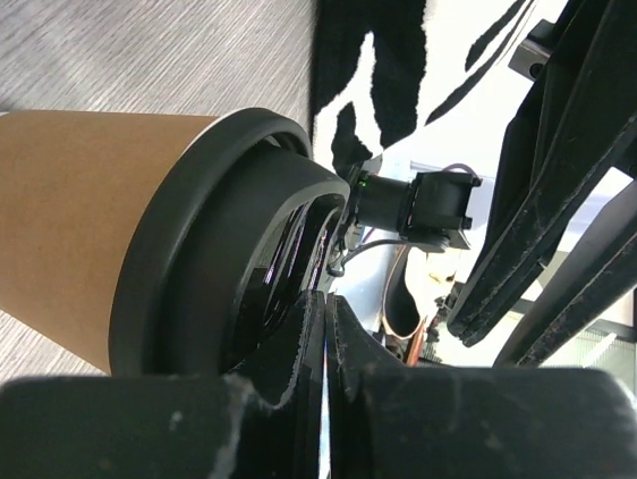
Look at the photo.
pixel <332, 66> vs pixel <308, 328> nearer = Pixel <308, 328>.
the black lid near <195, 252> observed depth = 97 mm.
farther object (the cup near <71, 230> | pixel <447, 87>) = Pixel <447, 87>.
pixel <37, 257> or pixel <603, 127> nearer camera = Pixel <603, 127>.
